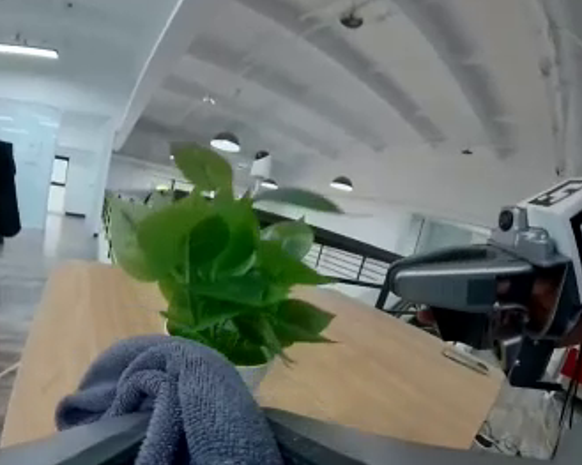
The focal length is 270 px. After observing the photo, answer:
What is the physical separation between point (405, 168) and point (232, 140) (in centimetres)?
414.7

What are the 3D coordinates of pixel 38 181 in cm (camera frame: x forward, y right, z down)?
(329.7, -419.7, -113.2)

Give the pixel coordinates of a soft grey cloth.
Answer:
[177,421]

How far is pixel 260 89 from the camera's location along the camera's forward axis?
5000 mm

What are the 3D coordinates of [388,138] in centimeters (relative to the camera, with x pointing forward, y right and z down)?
(627.1, 223.7, -211.8)

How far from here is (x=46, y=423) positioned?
5.18 inches

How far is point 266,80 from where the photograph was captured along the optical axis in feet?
15.52

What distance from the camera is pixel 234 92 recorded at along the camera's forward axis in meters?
5.09

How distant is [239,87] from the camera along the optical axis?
4.94 m

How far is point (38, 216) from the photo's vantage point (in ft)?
10.90

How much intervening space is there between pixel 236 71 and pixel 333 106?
1.98m

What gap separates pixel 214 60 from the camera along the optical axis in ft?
13.73

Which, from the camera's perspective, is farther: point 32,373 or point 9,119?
point 9,119

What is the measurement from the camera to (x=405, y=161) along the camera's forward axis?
6.47 metres

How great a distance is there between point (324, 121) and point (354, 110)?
0.76 m

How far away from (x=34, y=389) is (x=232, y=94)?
5864mm
